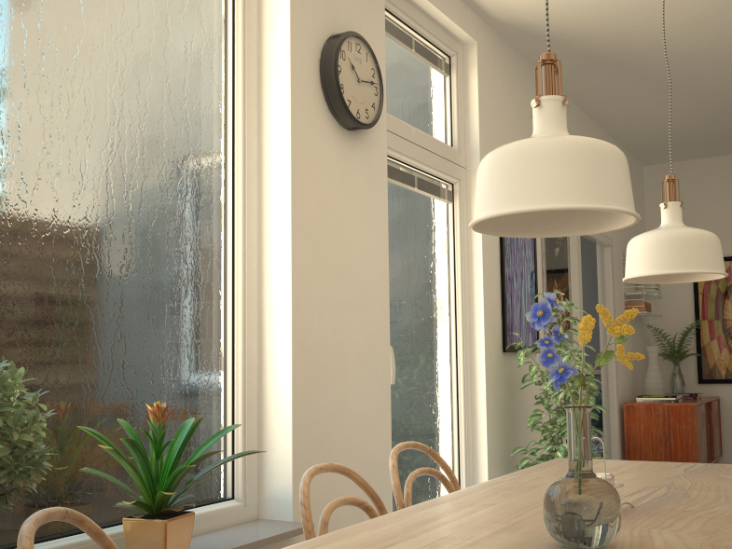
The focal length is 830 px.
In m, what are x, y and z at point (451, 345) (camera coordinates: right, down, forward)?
(0.43, 0.36, 4.15)

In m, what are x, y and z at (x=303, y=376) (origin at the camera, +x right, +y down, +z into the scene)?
(-0.21, 0.35, 2.85)

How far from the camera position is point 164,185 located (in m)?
2.60

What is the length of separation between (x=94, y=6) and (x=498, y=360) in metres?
2.73

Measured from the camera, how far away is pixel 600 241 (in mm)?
6284

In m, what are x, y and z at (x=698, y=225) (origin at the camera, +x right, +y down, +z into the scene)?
(3.05, -0.45, 7.44)

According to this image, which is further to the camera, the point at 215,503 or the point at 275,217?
the point at 275,217

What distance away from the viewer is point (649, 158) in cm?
749

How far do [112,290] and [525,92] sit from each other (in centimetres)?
332

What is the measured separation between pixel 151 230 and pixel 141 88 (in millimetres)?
431

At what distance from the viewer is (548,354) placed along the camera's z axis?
48.9 inches

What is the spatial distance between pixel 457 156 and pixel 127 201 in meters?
2.20

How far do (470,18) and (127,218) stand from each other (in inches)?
100

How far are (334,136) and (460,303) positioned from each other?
4.64ft

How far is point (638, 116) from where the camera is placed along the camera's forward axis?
620 cm

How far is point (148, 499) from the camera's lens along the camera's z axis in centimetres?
219

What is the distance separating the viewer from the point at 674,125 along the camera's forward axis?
254 inches

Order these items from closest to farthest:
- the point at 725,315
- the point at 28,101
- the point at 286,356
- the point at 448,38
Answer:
1. the point at 28,101
2. the point at 286,356
3. the point at 448,38
4. the point at 725,315

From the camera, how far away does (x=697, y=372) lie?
731cm

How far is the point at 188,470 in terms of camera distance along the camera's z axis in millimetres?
2174

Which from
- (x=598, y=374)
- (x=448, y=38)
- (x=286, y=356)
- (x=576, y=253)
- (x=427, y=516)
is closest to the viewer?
(x=427, y=516)

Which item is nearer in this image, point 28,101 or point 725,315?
point 28,101

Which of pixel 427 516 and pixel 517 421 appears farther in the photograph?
pixel 517 421
